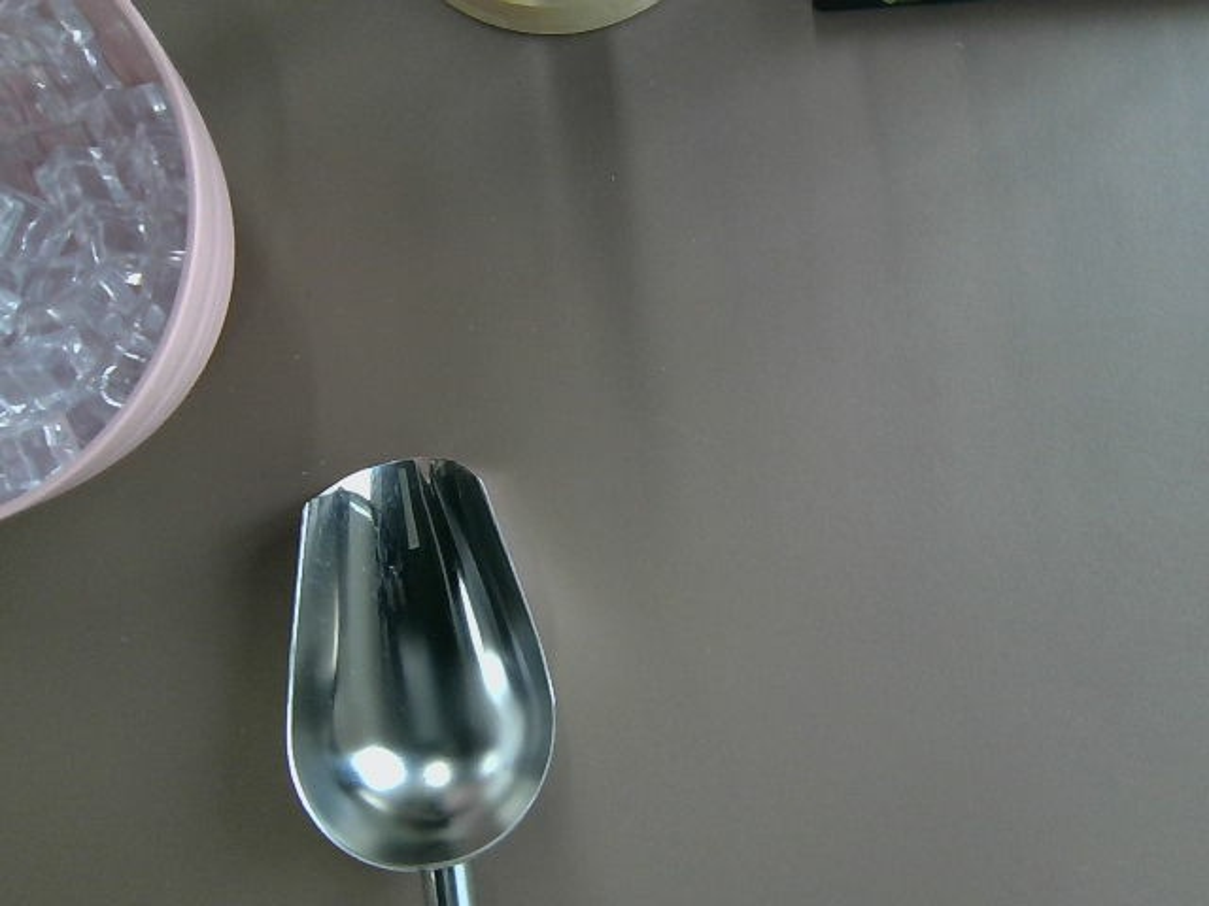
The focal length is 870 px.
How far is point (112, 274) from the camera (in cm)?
29.9
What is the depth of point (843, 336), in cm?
35.0
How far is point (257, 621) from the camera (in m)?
0.353
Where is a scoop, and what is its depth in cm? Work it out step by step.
Position in the image: (422, 697)
Endpoints: (421, 459), (421, 871)
Size in pixels = 871 - 459 = 412 px
Real size: about 14.9 cm
Distance = focal length * real size / size in pixels = 870 * 14.9 / 412 = 31.5 cm
